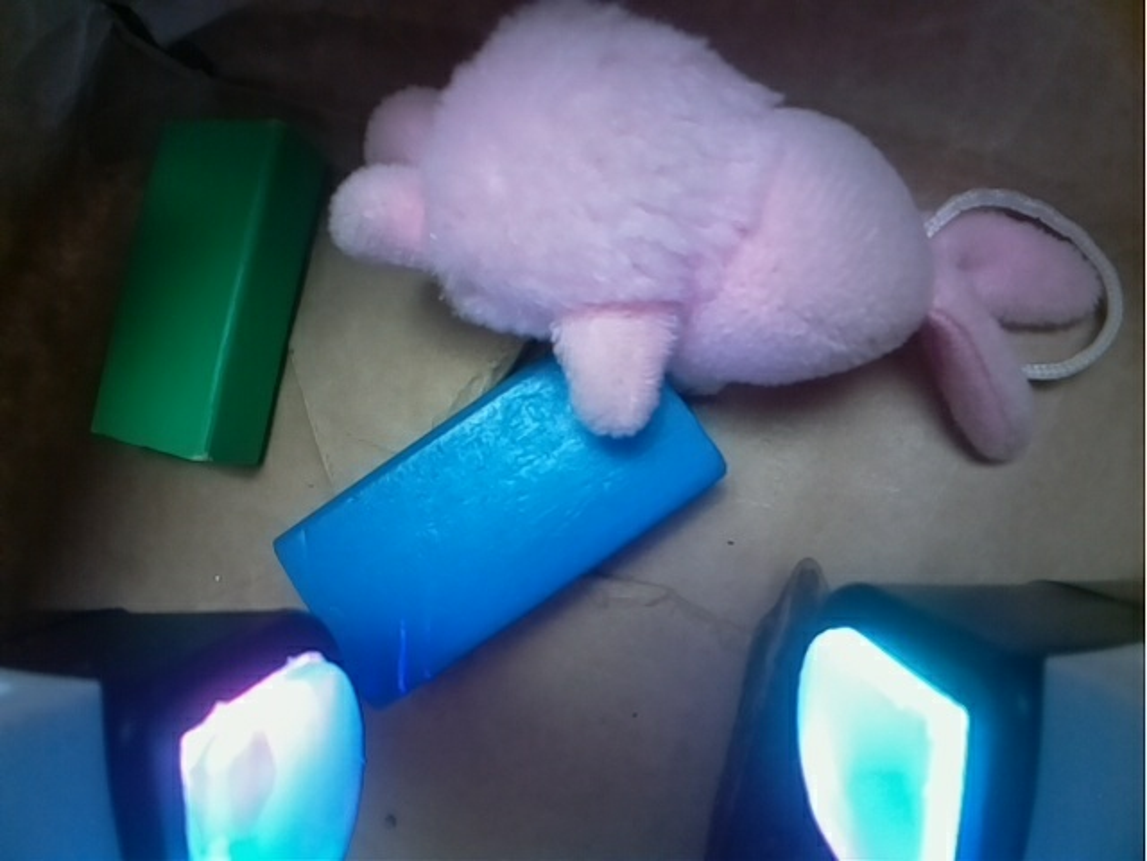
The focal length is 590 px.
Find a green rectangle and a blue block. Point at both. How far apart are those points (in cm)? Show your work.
Green rectangle: at (199, 287), depth: about 10.2 cm
Blue block: at (502, 521), depth: about 8.3 cm
Difference across the image: about 6.7 cm
Depth difference = 10.2 - 8.3 = 1.9 cm
Distance = sqrt(difference across the image^2 + depth difference^2) = sqrt(6.7^2 + 1.9^2) = 7.0 cm
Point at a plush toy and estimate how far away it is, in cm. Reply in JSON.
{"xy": [664, 234], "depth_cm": 6.2}
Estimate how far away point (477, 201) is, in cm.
6.5
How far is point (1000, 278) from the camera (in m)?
0.077
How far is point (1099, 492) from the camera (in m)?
0.081
